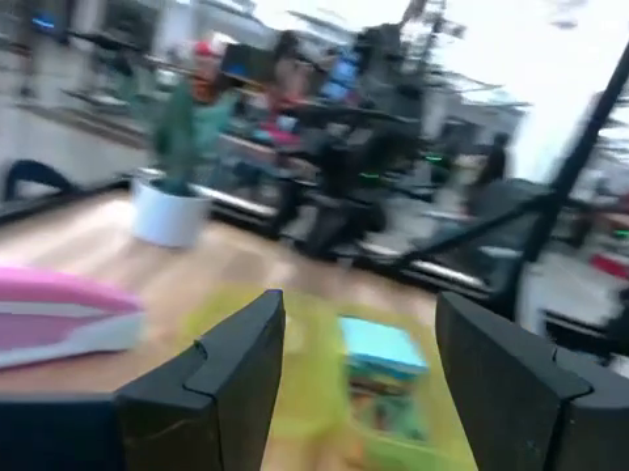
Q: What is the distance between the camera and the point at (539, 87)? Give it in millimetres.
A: 3196 millimetres.
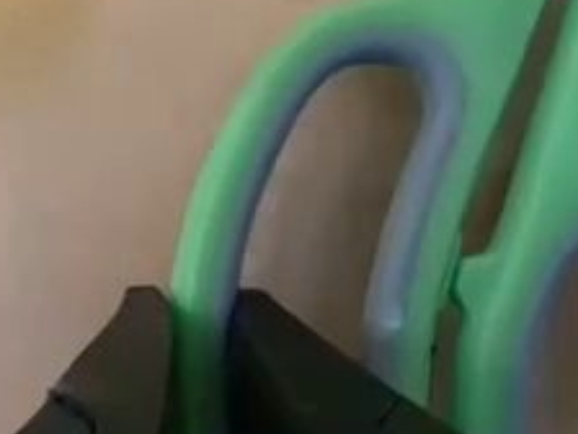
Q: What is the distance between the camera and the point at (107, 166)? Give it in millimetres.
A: 113 millimetres.
